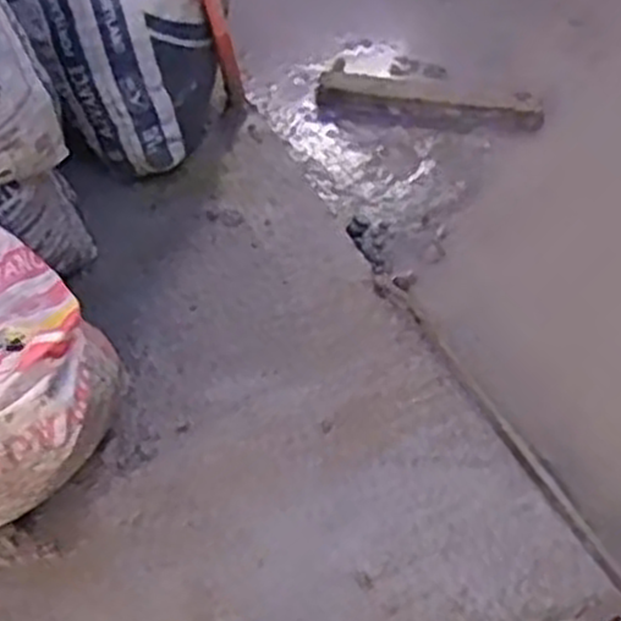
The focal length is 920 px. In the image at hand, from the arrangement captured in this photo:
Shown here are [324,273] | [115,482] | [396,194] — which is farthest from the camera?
[396,194]

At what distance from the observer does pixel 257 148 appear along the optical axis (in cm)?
143.5

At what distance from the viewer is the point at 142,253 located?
1304mm

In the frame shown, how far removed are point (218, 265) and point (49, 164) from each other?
11.92 inches

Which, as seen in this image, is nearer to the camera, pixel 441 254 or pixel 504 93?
pixel 441 254

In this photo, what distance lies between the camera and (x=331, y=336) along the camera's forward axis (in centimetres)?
123.8

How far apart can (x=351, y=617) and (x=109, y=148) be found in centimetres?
73.3

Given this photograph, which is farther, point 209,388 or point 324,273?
point 324,273

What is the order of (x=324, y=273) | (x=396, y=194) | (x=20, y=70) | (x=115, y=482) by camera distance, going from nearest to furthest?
(x=20, y=70) < (x=115, y=482) < (x=324, y=273) < (x=396, y=194)

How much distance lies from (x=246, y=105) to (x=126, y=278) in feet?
1.282

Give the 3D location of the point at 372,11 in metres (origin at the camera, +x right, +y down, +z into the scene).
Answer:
(0.103, -0.518, 1.670)

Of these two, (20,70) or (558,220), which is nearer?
(20,70)

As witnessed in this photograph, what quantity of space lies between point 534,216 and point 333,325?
1.323 ft

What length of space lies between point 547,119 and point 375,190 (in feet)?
1.072

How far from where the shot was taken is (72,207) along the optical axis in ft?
4.018

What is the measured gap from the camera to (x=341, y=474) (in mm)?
1118

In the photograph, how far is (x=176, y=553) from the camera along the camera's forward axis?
1039 millimetres

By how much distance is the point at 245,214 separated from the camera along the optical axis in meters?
1.358

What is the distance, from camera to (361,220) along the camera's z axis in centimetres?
141.1

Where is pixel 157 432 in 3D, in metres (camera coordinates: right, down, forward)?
(-0.192, 0.152, 1.132)

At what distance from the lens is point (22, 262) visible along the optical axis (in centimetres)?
102.0

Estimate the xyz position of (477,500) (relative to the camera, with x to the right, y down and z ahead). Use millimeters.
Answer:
(200, 231, 1122)

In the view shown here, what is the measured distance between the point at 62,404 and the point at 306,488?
0.334 metres
